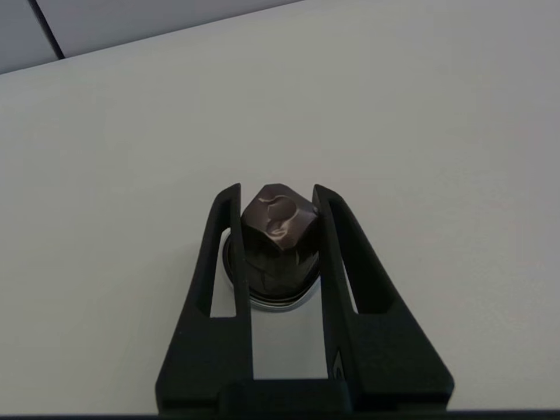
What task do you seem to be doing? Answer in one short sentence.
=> I seem to be picking up or putting down a coffee capsule on a pale surface.
Which one is more distant from the lens: the spot at pixel (455, 207) or the small dark dented coffee capsule at (277, 245)? Answer in a sentence.
=> The spot at pixel (455, 207), it's more distant.
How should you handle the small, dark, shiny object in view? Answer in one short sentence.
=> Grip it gently by its sides, as its thin shell looks easy to dent.
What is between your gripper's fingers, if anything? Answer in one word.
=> Capsule
